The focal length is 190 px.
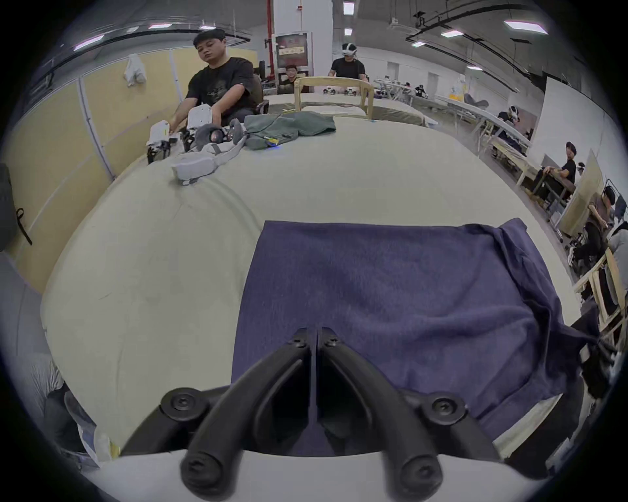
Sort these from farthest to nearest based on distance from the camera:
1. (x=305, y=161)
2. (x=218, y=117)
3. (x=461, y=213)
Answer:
(x=218, y=117) → (x=305, y=161) → (x=461, y=213)

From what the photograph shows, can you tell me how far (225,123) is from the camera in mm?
812

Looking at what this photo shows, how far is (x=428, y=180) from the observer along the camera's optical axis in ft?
1.237

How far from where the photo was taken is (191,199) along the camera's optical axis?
35.7 centimetres

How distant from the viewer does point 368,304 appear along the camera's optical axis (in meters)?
0.198

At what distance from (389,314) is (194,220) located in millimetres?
361

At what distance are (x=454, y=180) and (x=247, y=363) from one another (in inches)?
23.43

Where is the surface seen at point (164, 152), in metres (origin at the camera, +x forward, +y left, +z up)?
(0.608, 0.707, 0.468)

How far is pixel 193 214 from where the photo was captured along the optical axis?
32.0 cm

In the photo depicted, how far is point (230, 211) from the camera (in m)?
0.315

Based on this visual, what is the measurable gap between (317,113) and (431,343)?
736mm

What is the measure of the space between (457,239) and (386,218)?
0.434 ft

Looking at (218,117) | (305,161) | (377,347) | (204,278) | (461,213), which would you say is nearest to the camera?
(377,347)

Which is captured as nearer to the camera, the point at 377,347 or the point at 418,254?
the point at 377,347

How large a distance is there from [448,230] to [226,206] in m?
0.411

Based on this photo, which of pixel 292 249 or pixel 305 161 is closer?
pixel 292 249

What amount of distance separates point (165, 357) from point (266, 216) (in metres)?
0.263

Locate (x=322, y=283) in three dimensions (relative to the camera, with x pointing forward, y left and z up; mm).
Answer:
(217, -10, -38)

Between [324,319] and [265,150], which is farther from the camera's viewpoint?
[265,150]

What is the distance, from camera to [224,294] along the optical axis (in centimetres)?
21.5

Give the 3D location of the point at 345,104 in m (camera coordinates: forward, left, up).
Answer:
(1.247, -0.272, 1.251)

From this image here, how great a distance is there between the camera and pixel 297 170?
398mm

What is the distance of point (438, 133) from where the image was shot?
70.4cm
